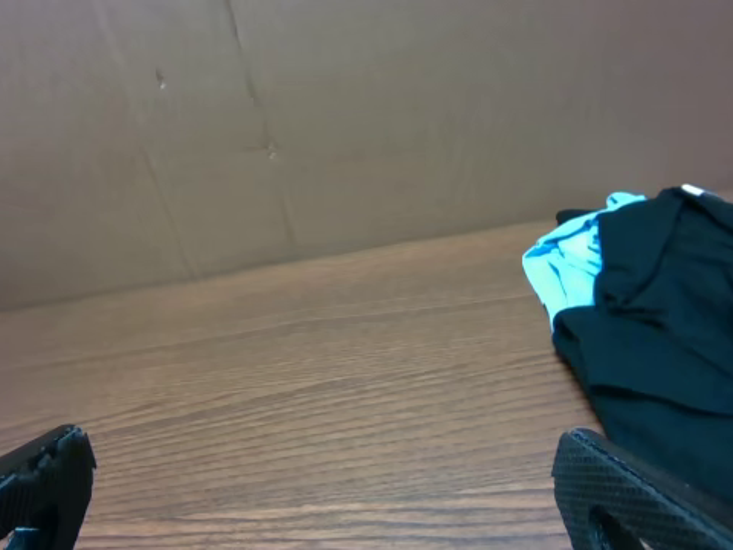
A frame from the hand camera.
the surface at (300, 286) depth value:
22.9 inches
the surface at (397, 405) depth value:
14.8 inches
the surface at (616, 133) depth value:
23.6 inches
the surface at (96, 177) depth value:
23.4 inches
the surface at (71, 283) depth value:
26.0 inches
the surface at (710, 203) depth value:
19.1 inches
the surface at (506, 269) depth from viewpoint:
20.9 inches
